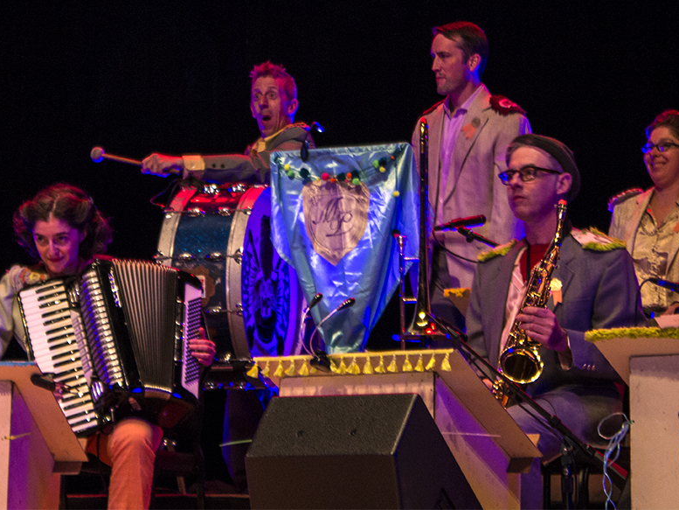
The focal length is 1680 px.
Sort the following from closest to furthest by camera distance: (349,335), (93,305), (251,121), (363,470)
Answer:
(363,470) < (93,305) < (349,335) < (251,121)

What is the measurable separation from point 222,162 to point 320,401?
5.08 meters

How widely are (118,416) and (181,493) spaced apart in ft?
4.21

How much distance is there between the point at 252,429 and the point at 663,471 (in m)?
4.38

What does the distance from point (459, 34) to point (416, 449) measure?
500 cm

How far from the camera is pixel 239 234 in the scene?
814 cm

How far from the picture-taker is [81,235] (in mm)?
6945

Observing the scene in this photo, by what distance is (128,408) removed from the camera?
6.07 m

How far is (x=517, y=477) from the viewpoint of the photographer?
16.4ft

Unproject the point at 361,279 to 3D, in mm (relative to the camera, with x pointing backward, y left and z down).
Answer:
(-7606, -99, 111)

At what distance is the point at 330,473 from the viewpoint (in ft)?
10.9

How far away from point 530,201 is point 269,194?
289 cm

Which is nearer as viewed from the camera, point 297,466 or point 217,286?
point 297,466

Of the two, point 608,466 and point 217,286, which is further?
point 217,286

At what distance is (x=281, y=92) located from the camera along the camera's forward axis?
8999mm

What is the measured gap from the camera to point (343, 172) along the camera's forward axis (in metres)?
7.79

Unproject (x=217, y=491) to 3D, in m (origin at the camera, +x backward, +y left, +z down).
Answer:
(-8.25, 0.60, 1.16)

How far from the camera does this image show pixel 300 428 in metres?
3.53

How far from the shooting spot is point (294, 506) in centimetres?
341

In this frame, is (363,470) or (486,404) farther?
(486,404)

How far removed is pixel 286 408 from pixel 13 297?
11.7 feet

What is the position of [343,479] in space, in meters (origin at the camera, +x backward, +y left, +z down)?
(-3.30, -0.01, 0.44)

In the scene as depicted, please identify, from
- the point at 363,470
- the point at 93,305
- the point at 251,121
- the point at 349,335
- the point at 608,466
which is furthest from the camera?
the point at 251,121
